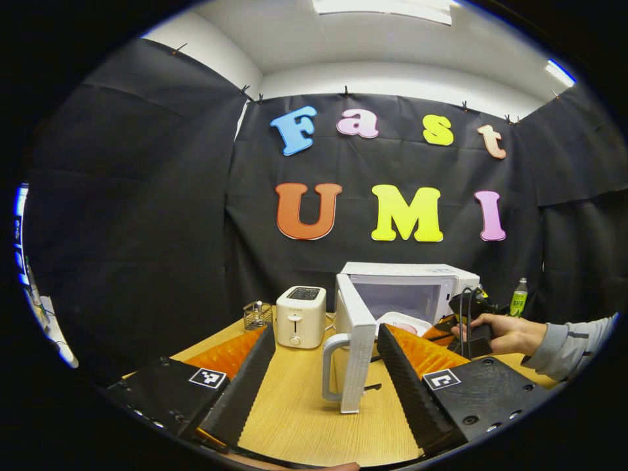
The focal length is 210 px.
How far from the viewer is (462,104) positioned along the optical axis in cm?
89.9

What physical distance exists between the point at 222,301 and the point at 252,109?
1320 millimetres

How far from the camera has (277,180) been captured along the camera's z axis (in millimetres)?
1061

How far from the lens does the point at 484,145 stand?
0.854 m

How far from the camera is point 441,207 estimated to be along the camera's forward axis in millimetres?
894

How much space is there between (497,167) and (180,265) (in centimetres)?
178.2

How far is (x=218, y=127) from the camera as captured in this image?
0.907m

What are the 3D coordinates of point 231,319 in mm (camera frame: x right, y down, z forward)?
(-461, 517, 1004)

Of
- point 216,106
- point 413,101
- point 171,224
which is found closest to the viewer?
point 171,224

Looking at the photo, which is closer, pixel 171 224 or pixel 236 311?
pixel 171 224

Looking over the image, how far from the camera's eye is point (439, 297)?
19.71 inches

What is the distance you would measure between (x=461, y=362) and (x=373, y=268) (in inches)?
23.67

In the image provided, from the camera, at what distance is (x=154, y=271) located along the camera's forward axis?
66.7 cm

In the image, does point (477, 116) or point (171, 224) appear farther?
point (477, 116)

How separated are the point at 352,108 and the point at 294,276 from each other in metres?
1.158

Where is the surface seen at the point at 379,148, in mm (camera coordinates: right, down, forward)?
(341, -539, 1001)

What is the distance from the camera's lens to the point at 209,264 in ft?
2.987

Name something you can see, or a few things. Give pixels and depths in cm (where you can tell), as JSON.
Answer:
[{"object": "toaster", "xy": [301, 316], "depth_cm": 52.1}, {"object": "microwave door", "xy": [354, 350], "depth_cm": 22.1}, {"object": "small wire basket", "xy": [253, 316]}, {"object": "green bottle", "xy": [518, 298]}]
